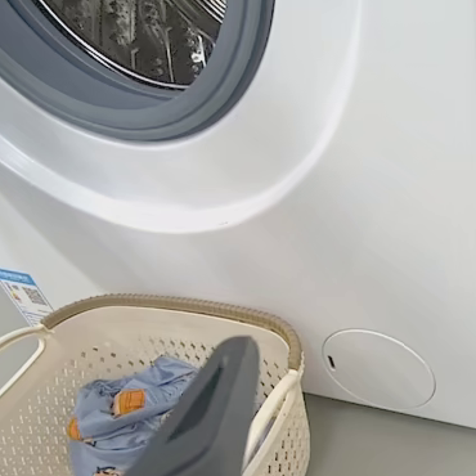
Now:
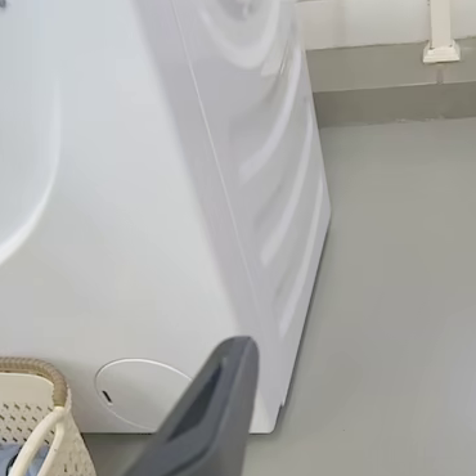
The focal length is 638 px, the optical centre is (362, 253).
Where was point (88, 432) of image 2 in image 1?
[310, 394]
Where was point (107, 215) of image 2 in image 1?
[383, 176]
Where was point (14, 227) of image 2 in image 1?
[279, 176]
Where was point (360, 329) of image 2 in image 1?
out of view
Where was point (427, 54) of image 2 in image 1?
out of view
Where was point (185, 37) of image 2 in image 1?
out of view
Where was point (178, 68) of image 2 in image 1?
out of view
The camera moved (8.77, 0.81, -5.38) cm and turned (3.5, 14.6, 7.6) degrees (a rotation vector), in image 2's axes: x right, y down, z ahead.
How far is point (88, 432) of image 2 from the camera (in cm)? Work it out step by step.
Same point in image 1: (310, 394)
Lens distortion: small
With the camera's turn undone = (310, 394) rotated by (-3.5, -14.6, -7.6) degrees = (161, 461)
Parallax in x = 161 - 88 = 73 px
Pixels from centre = 161 - 362 = -201 px
Depth = (focal length * move right - pixels from centre * move ahead) / parallax = (638 * 8.77 - (-201) * (-5.38)) / 73 = (5595.26 - 1081.38) / 73 = 4513.88 / 73 = 61.8 cm
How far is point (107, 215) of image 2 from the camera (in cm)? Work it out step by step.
Same point in image 1: (383, 176)
Lens distortion: small
With the camera's turn undone = (383, 176) rotated by (-3.5, -14.6, -7.6) degrees = (211, 223)
Parallax in x = 211 - 107 = 104 px
Pixels from centre = 211 - 362 = -151 px
Depth = (focal length * move right - pixels from centre * move ahead) / parallax = (638 * 8.77 - (-151) * (-5.38)) / 104 = (5595.26 - 812.38) / 104 = 4782.88 / 104 = 46.0 cm
